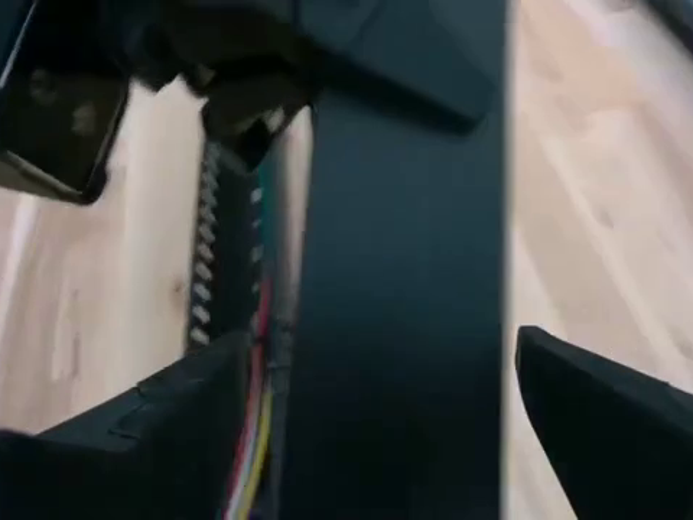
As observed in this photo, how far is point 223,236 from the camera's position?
1.055 ft

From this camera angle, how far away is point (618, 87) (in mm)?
365

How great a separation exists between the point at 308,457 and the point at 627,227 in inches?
11.15

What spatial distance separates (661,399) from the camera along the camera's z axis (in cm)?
7.1

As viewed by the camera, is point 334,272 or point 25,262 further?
point 25,262

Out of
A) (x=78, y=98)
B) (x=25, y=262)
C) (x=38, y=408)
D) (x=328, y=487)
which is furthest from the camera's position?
(x=25, y=262)

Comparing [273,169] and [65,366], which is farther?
[273,169]

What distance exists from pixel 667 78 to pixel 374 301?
381mm

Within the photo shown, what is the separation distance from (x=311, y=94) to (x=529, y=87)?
298 millimetres

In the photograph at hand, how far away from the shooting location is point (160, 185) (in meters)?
0.355

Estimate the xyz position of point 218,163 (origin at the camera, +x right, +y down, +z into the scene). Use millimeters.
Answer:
(-98, -73, 356)

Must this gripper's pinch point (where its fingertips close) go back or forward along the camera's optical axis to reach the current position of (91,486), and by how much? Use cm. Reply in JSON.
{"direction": "back", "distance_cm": 6.1}

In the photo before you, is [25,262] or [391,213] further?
[25,262]

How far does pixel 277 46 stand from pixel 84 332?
25.8cm

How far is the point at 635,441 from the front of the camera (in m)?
0.069

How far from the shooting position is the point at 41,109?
0.416 feet

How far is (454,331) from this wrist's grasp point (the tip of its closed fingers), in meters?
0.019

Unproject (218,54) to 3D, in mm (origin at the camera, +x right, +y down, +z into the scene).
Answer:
(-34, -55, 125)

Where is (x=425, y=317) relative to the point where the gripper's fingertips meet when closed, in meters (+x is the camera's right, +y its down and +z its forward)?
(0.010, -0.005, 0.006)

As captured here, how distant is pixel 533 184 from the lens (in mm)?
328

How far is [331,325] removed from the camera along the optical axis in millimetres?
112

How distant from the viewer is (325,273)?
114mm

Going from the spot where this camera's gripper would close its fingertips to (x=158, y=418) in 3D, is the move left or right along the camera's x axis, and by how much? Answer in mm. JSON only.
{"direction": "left", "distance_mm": 35}

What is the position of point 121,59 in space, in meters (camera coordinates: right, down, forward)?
(-0.069, -0.062, 0.143)

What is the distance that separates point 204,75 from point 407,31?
6.8 cm

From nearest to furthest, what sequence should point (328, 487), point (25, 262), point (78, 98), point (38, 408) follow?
point (328, 487), point (78, 98), point (38, 408), point (25, 262)

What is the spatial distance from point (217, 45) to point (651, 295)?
0.916 ft
